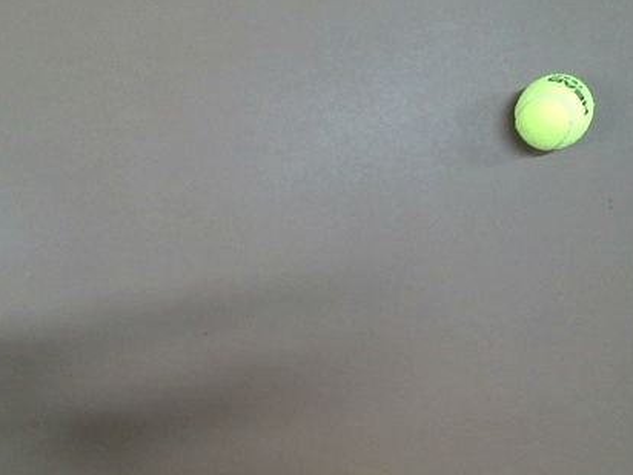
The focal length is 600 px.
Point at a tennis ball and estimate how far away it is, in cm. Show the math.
Location: (555, 106)
Endpoints: (515, 112), (593, 112)
Size in the image = 593 - 515 = 78 px
True size ≈ 6.6 cm
Distance = focal length × true size / size in the image = 600 × 6.6 / 78 = 50.8 cm
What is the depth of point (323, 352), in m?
0.636
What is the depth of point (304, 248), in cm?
61.5
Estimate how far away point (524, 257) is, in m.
0.606
